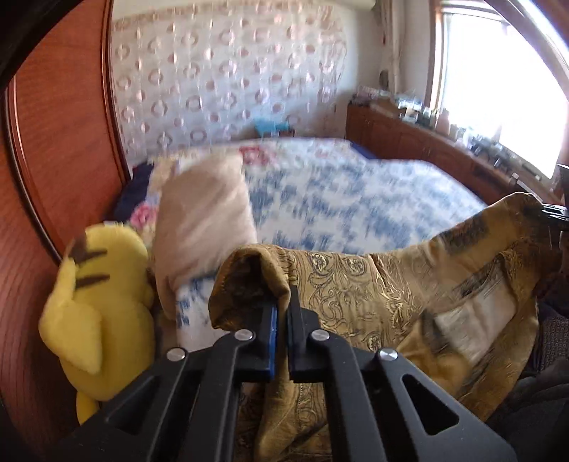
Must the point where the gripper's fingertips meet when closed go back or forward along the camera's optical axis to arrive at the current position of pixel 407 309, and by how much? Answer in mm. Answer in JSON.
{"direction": "forward", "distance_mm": 46}

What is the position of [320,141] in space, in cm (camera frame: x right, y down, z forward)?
(27.2, -68.4, 146.1)

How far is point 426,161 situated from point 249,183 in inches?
61.14

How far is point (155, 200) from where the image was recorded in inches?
26.79

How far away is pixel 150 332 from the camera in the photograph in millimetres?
340

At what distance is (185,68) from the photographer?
4.325 feet

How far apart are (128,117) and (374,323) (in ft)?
7.301

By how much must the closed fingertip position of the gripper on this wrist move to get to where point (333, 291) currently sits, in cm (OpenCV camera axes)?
(4.1, 1.0, 4.0)

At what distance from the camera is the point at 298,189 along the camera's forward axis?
0.375 metres

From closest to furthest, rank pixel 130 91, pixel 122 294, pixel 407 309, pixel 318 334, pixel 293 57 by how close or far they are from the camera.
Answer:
pixel 318 334 → pixel 407 309 → pixel 122 294 → pixel 130 91 → pixel 293 57

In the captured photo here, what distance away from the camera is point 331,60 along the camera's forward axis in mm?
1603

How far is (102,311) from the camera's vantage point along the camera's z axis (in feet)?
0.842

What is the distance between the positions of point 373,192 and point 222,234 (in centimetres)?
28.5

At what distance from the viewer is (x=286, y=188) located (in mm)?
376

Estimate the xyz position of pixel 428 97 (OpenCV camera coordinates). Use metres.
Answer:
(1.354, -1.286, 1.382)

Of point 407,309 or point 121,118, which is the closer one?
point 407,309

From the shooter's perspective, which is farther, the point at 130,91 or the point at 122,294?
the point at 130,91

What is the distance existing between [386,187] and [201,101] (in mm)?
1852

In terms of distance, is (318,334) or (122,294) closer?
(318,334)

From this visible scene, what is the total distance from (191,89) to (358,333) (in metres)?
2.072

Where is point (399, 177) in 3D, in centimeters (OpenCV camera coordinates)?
(27.1, -13.6, 44.5)

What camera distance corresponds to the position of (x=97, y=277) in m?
0.307

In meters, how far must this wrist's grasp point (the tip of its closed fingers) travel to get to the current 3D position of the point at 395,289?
0.128

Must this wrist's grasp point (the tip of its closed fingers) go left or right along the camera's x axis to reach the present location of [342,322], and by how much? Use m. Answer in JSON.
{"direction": "right", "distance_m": 0.047}

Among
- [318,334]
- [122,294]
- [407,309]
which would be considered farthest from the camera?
[122,294]

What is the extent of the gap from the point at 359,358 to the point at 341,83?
8.015 ft

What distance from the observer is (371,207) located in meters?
0.345
